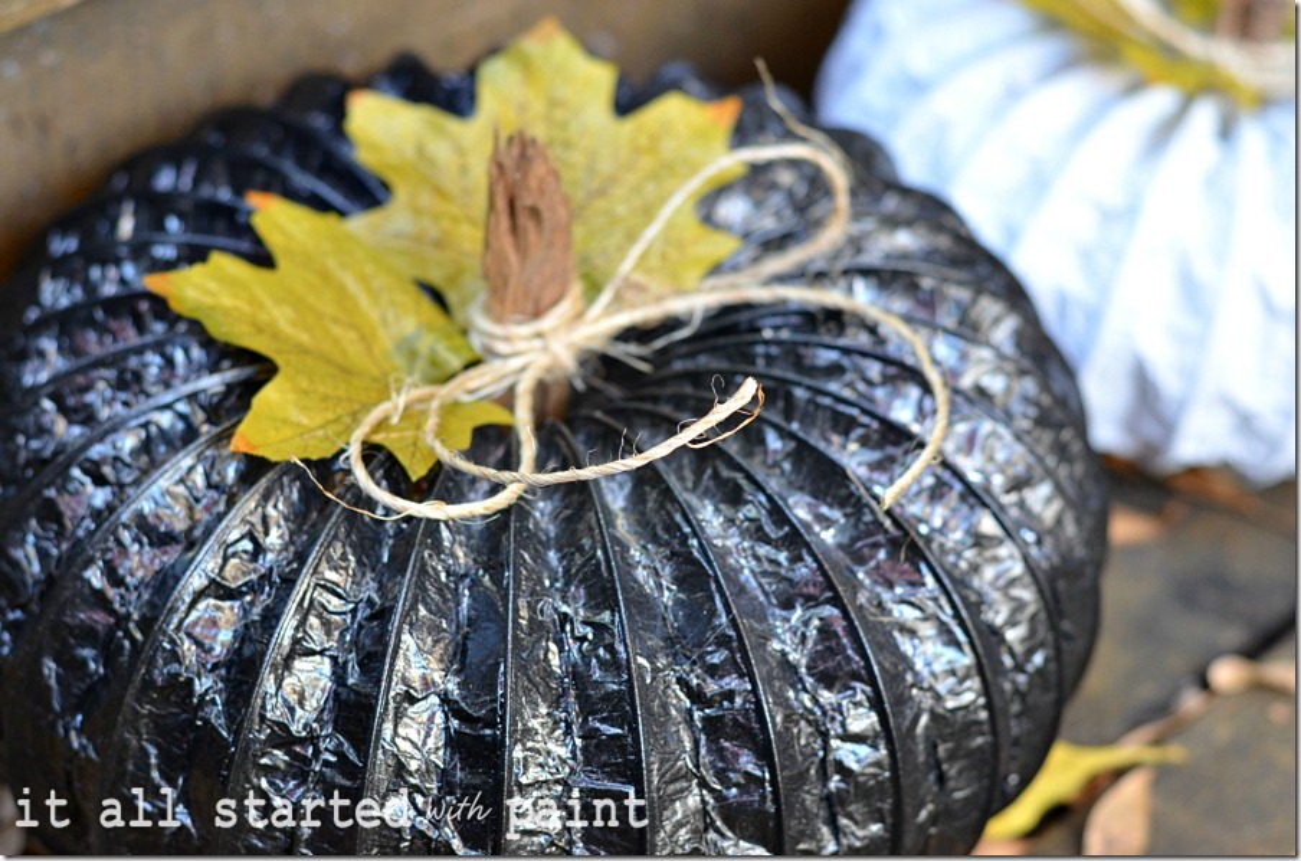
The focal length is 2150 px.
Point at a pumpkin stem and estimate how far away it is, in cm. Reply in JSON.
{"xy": [527, 244], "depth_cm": 54.4}
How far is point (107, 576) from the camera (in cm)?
53.7
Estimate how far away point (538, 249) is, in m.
0.55
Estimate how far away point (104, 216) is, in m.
0.62
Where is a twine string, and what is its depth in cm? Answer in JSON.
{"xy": [602, 331], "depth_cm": 56.2}
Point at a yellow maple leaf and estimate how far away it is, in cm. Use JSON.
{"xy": [577, 149], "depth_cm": 61.4}
